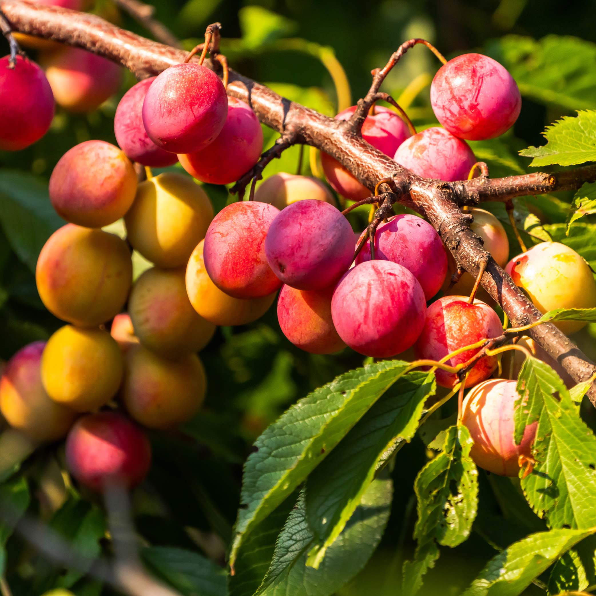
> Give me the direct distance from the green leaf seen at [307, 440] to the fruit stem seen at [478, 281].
~74 millimeters
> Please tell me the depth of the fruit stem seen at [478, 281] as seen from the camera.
~298 millimeters
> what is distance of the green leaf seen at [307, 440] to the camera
~289 millimeters
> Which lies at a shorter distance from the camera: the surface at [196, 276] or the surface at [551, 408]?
The surface at [551, 408]
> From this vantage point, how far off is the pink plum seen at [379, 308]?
~292 millimeters
